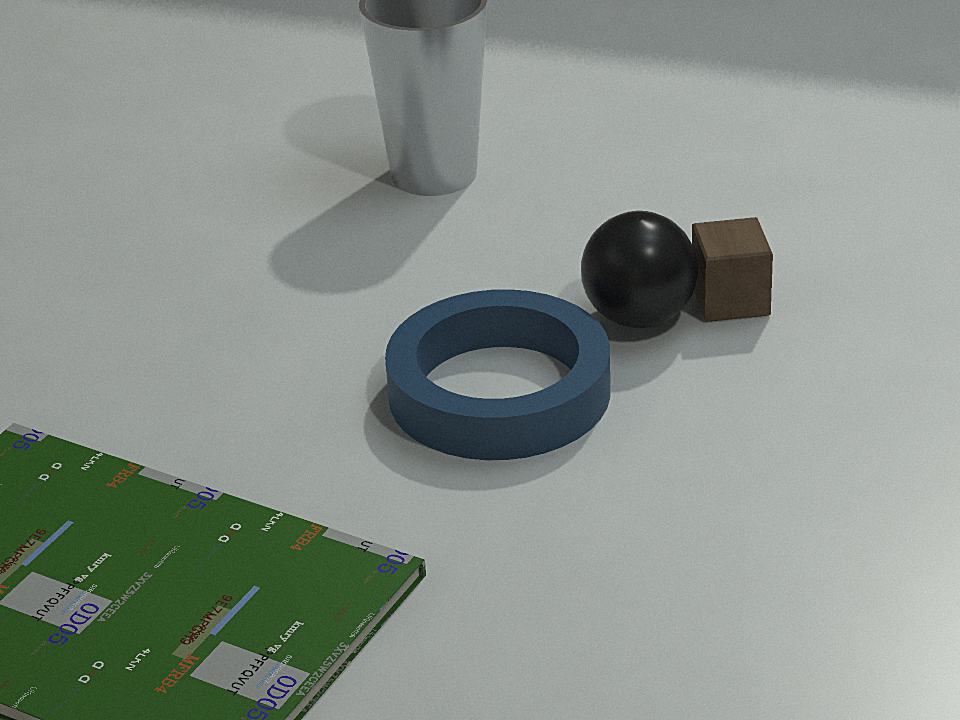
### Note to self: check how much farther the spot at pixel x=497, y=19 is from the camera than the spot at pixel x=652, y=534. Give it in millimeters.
413 millimeters

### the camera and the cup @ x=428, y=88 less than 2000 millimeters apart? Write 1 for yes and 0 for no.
1

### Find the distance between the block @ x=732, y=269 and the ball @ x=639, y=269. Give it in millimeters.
51 millimeters

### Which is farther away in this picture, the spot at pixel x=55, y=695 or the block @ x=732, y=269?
The block @ x=732, y=269

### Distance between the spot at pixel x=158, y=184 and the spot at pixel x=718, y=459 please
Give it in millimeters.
388 millimeters

